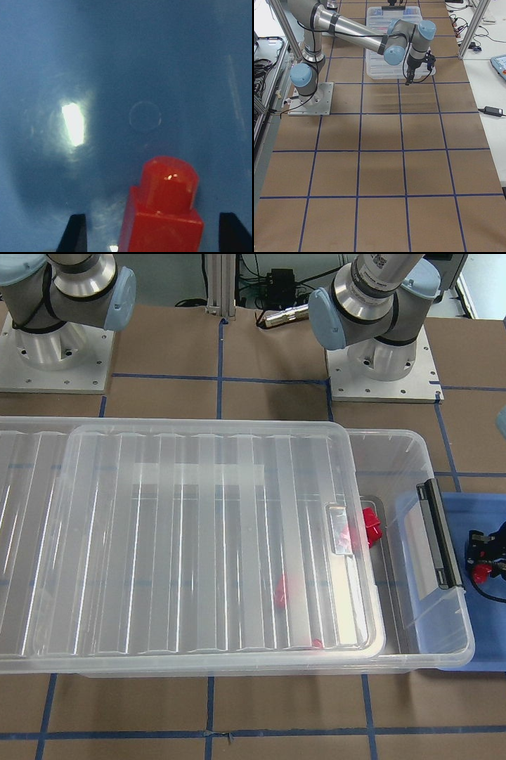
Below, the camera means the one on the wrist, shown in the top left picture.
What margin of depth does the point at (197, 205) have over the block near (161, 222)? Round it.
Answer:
4 cm.
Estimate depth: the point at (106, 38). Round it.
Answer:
15 cm.
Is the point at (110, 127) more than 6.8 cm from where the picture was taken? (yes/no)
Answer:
Yes.
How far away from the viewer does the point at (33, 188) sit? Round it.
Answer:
16 cm.
